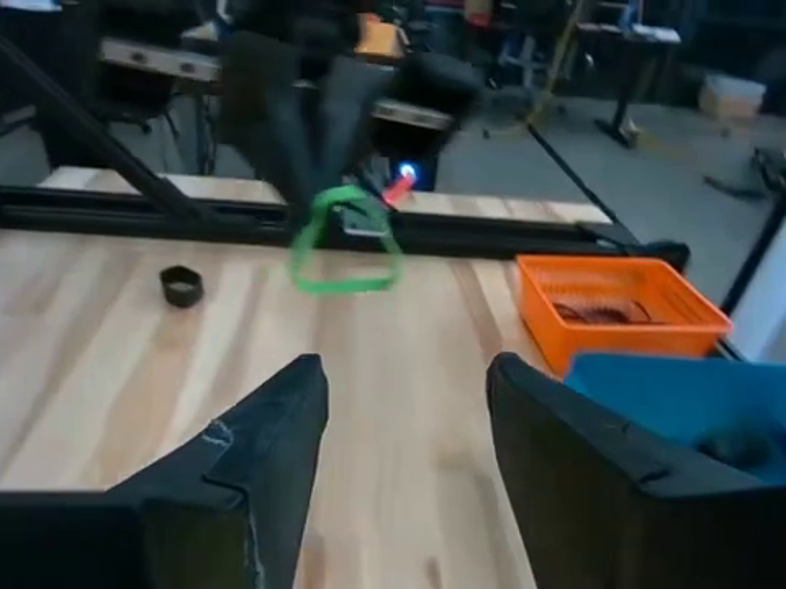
Checking alignment with the blue bin at column 688, row 398: does the arm go left or right? -> Right
Along the tool's pointing axis, how far past the tip is the blue bin at column 688, row 398? A rough figure will do. -> About 9 inches
Quick one: in the hand's frame, is the blue bin at column 688, row 398 up or down from the tool line, and how far? A rough figure will do. -> Down by 6 inches
